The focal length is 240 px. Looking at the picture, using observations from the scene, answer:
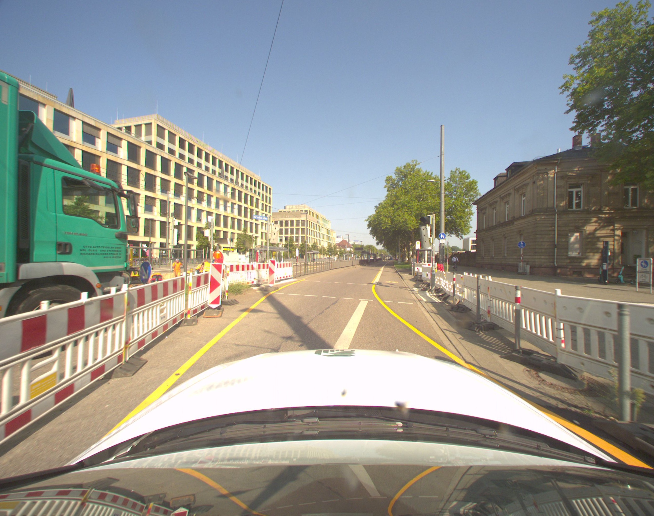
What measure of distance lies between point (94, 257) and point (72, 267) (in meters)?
0.40

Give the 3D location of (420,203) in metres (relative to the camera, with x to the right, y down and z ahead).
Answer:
(13.48, -7.85, 37.02)

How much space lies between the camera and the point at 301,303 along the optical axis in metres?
8.44

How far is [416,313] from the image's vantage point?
7259mm

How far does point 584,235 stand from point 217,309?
27.9m

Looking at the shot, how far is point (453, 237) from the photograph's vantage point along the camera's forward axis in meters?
47.0

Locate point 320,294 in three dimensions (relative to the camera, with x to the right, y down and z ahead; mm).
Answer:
(-467, 1619, 10580)

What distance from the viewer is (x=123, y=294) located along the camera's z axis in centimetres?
473

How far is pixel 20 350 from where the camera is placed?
1.85m

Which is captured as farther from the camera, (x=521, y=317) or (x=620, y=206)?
(x=620, y=206)

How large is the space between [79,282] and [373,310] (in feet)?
21.5

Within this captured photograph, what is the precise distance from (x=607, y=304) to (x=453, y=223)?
35.4 meters

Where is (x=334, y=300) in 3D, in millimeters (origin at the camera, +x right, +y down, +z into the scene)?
(119, 1605, 9062)

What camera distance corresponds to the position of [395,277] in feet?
74.8

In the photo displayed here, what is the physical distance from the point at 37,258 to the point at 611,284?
25.4 meters

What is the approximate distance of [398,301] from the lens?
9385mm

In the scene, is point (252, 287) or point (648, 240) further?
point (648, 240)

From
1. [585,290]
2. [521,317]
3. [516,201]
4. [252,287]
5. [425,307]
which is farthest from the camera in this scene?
[516,201]

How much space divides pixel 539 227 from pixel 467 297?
19.8 m

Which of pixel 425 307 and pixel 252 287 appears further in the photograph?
pixel 252 287

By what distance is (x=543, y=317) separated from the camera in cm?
373

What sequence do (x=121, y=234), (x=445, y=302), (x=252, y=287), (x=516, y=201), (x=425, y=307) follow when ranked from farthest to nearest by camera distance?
(x=516, y=201)
(x=252, y=287)
(x=445, y=302)
(x=425, y=307)
(x=121, y=234)

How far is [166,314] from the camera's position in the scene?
4.33m
